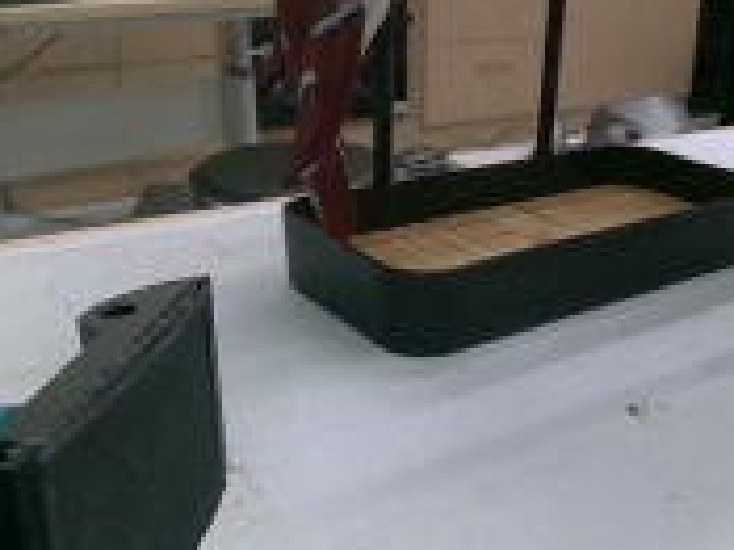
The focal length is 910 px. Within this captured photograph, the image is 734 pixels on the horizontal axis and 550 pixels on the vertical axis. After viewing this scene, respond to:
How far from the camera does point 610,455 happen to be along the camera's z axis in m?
0.237

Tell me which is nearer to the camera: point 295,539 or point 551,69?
point 295,539

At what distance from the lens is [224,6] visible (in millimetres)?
1516

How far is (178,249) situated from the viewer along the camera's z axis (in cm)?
39.8

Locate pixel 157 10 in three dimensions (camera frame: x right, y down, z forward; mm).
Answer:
(-318, -406, 1445)

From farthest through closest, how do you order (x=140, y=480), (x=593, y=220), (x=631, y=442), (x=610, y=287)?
1. (x=593, y=220)
2. (x=610, y=287)
3. (x=631, y=442)
4. (x=140, y=480)

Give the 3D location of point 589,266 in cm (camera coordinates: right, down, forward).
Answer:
(7.9, -0.3, 31.4)

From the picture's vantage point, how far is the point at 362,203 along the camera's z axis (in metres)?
0.375

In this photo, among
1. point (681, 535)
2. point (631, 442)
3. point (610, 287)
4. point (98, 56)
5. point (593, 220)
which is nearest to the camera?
point (681, 535)

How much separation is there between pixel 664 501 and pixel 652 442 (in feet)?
0.092

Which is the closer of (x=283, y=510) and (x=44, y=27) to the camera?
(x=283, y=510)

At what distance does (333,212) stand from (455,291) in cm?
4.6

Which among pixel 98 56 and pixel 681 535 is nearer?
pixel 681 535

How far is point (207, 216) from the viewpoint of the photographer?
43.9cm

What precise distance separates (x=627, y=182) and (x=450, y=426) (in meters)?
0.230

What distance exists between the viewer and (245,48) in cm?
205.9

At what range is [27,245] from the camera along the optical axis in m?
0.402

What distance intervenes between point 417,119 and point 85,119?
1.509 metres

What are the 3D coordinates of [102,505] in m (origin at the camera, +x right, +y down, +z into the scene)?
(-0.022, 0.019, 0.078)

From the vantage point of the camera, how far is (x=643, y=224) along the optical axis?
0.324 meters

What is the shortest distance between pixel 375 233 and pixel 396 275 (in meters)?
0.093

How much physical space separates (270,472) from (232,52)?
6.302 feet

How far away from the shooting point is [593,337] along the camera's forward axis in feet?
0.997
